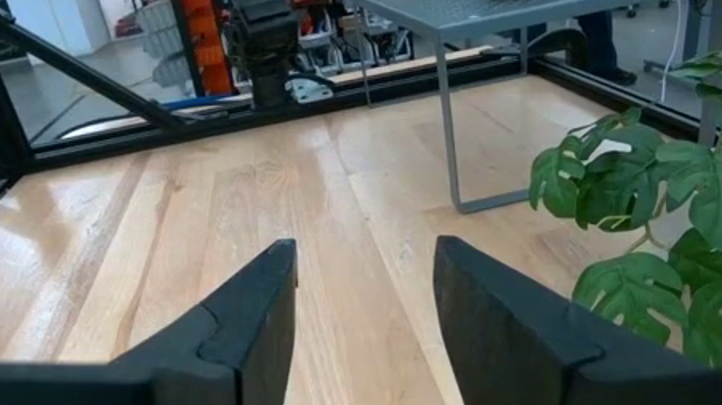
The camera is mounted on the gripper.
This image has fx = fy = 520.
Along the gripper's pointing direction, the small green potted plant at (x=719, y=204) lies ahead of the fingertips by 11.2cm.
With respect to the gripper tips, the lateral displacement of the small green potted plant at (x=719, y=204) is 17.2cm right.
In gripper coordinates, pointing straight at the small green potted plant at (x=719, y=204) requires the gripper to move down.
